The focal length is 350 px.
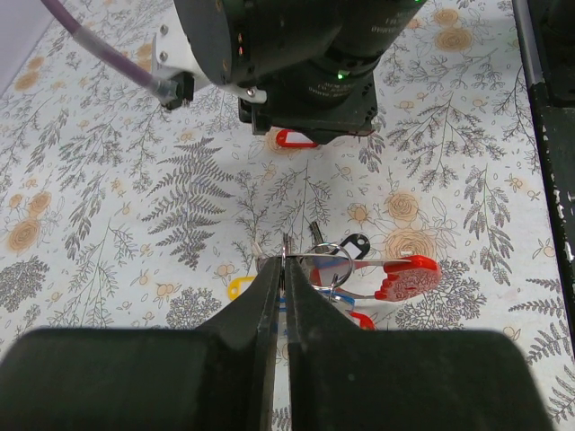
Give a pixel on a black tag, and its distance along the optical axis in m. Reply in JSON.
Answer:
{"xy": [356, 242], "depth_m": 0.300}

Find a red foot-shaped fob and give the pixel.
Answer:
[409,277]

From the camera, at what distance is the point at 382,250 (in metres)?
0.29

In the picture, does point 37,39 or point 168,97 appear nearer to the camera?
point 168,97

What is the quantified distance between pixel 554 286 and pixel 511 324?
44 millimetres

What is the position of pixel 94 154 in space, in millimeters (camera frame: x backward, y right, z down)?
(-424, -238, -80)

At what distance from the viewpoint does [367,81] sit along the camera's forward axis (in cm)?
25.7

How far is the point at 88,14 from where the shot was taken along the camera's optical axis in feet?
1.92

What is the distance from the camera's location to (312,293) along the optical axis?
0.10 m

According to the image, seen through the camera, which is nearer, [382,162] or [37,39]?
[382,162]

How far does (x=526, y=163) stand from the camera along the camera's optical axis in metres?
0.30

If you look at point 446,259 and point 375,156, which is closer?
point 446,259

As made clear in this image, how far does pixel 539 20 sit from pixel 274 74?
322 millimetres

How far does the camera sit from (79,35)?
173 mm

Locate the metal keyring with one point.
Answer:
(329,261)

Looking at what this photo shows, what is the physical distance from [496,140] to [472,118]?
0.109 ft

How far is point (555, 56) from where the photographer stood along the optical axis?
1.101ft

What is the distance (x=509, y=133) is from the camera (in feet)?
1.05

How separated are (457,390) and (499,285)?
0.904 ft

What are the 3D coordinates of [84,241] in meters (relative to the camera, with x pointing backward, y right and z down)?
(-0.367, -0.217, 0.022)

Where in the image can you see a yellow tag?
(237, 287)
